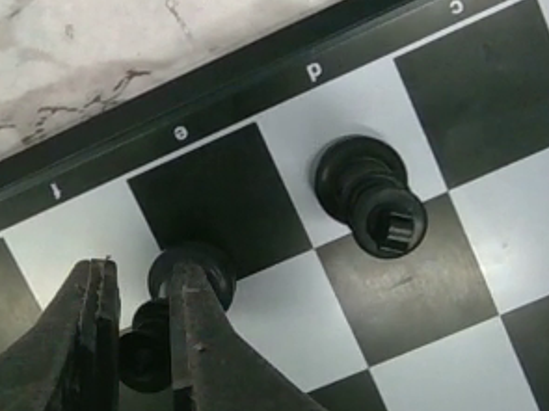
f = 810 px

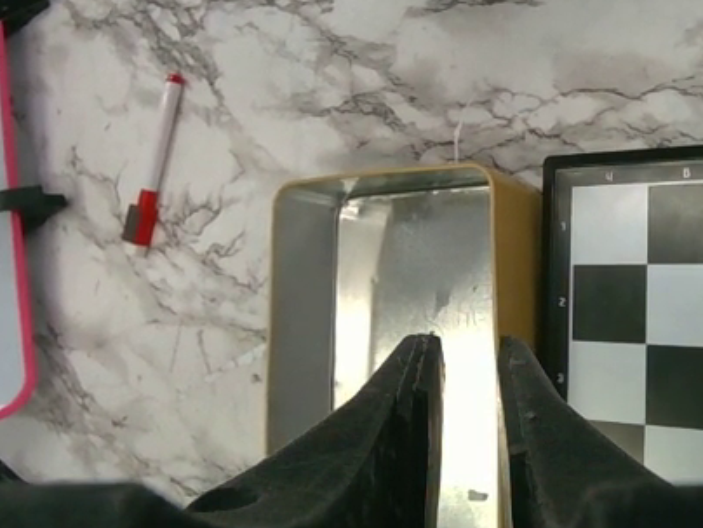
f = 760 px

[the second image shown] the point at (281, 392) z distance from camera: 14.4 inches
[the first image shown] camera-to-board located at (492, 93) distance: 7.0 inches
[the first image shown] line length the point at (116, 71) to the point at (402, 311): 3.4 inches
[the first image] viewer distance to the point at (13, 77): 7.4 inches
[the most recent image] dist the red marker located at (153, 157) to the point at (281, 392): 7.7 inches
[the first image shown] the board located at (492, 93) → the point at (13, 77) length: 4.3 inches
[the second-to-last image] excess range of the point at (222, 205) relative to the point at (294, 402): 3.7 inches
